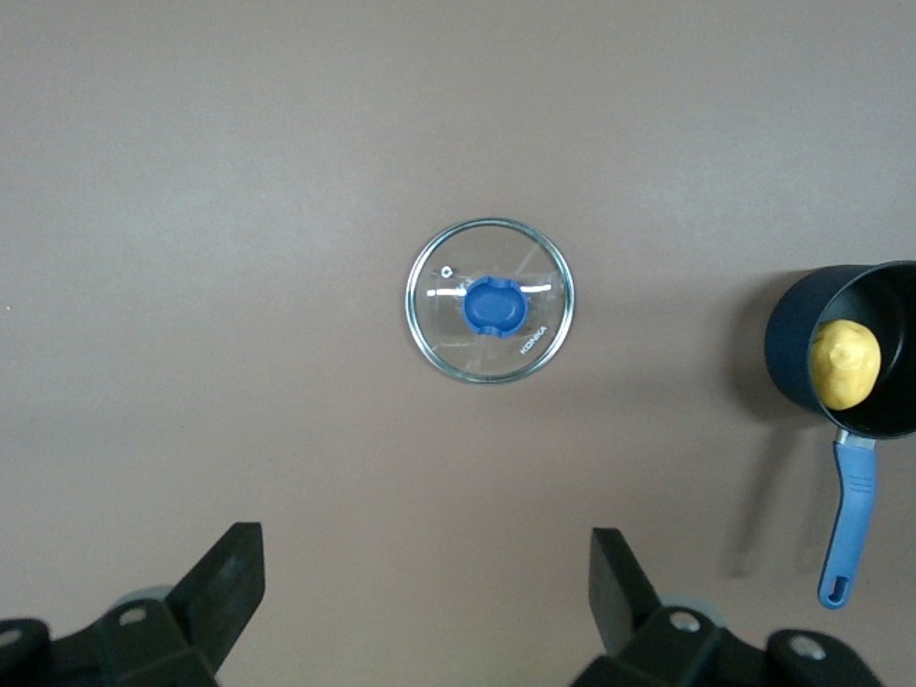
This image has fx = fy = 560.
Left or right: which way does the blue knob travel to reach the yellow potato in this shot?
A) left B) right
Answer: B
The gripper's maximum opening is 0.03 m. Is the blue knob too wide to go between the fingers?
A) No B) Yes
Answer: B
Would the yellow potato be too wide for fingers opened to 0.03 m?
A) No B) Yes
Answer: B
